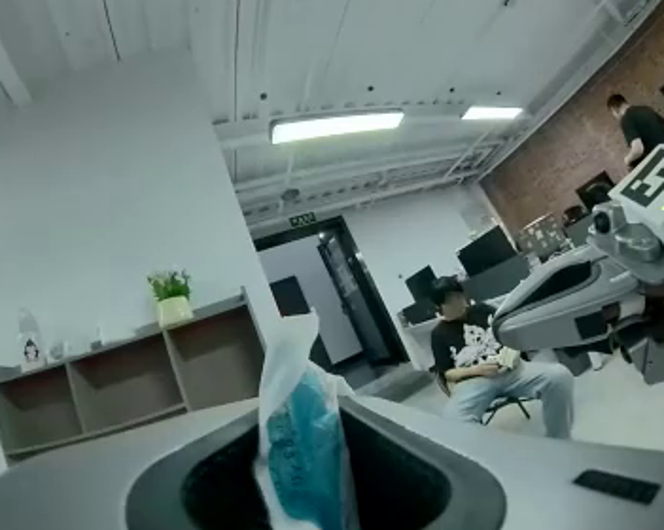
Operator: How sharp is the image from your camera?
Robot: The image is somewhat soft and blurry, with little fine detail.
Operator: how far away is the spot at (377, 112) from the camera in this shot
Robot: 2.10 m
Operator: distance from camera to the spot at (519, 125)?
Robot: 4.06 m
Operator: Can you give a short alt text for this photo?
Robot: A tilted view of an office with a blue and white plastic-like item in the foreground, a seated person, and a robot arm on the right.
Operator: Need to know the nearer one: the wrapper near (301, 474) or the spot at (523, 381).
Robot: The wrapper near (301, 474)
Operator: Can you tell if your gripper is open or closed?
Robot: I can't tell for sure, because my gripper's fingers aren't clearly visible in this view.
